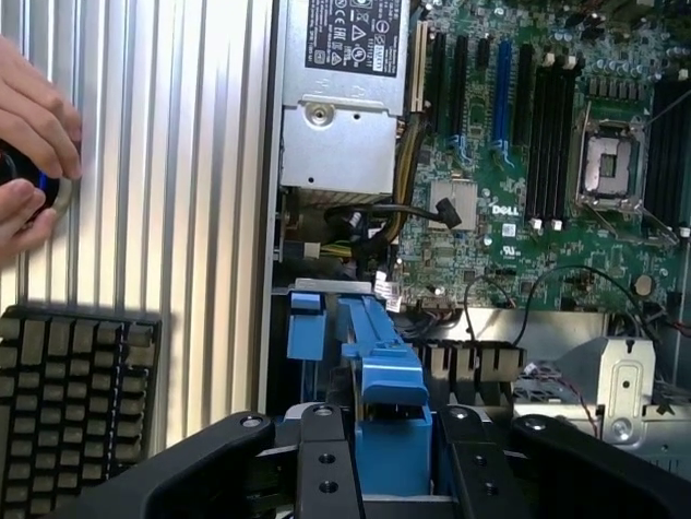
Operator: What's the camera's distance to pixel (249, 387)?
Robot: Seen from the camera, pixel (249, 387) lies at a depth of 412mm.
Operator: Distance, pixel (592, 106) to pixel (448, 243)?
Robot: Straight-line distance, pixel (592, 106) to pixel (448, 243): 194mm.
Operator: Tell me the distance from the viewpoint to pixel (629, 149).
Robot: The depth at pixel (629, 149) is 420mm.
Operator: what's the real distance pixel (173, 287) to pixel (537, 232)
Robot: The actual distance between pixel (173, 287) and pixel (537, 232) is close to 351mm.
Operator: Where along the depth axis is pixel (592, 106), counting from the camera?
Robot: The distance from the camera to pixel (592, 106) is 412mm.
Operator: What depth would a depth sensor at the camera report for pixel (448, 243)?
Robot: The range from the camera to pixel (448, 243) is 405mm.
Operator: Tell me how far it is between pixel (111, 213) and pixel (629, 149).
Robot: The Euclidean distance from pixel (111, 213) to pixel (629, 149) measures 499mm.
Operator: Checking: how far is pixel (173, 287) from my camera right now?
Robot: The estimated depth of pixel (173, 287) from the camera is 400mm.
